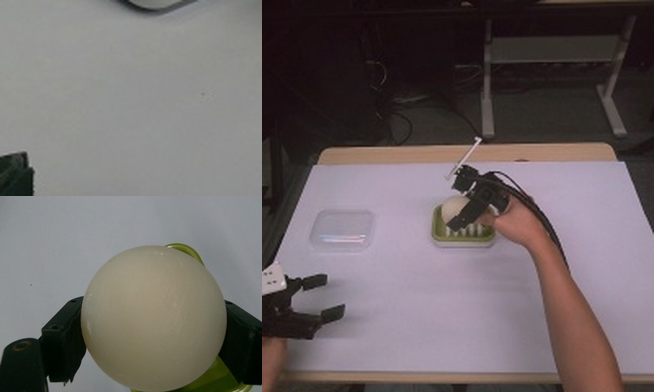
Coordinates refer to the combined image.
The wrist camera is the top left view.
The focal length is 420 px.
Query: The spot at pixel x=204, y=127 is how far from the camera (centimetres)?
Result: 23.2 centimetres.
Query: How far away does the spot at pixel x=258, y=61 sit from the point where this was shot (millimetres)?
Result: 290 millimetres.
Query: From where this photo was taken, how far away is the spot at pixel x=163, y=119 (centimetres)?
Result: 23.2 centimetres.
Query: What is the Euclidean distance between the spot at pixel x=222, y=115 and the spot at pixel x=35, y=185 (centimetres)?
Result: 11.2 centimetres.
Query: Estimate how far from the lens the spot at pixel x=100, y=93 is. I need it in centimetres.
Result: 24.2 centimetres.
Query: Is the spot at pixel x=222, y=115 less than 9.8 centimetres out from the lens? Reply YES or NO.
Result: NO.
